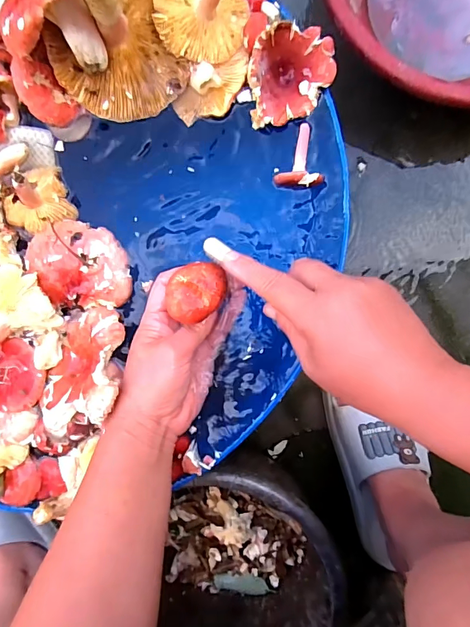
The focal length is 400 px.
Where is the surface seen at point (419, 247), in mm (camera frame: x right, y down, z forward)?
(244, -87, 527)

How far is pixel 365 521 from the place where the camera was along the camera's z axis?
52.9cm

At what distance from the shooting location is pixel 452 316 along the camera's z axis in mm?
526

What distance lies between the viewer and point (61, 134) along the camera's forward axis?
372 millimetres

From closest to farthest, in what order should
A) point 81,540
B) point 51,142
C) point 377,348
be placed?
point 377,348
point 81,540
point 51,142

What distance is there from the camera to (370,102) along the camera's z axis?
0.51 metres

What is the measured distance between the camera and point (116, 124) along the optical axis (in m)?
0.36

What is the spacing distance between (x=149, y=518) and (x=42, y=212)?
278 mm

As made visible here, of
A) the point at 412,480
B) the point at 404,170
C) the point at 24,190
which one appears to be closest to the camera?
the point at 24,190

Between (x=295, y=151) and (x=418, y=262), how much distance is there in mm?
277

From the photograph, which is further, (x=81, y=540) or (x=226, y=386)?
(x=226, y=386)

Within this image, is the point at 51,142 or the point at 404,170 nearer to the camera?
the point at 51,142

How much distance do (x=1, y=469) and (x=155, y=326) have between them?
0.684 feet

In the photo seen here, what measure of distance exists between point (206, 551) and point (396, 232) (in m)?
0.51

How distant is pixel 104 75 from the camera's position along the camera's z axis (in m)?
0.34

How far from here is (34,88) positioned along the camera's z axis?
336 millimetres

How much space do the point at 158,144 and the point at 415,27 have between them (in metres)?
0.39

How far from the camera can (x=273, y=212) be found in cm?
35.0

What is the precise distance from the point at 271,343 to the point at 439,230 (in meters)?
0.32

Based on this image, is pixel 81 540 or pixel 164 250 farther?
pixel 164 250

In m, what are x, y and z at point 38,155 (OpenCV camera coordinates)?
(-0.183, -0.147, 0.369)

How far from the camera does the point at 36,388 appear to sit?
0.37 meters

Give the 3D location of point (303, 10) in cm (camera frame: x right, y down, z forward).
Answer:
(9.0, -39.4, 51.8)
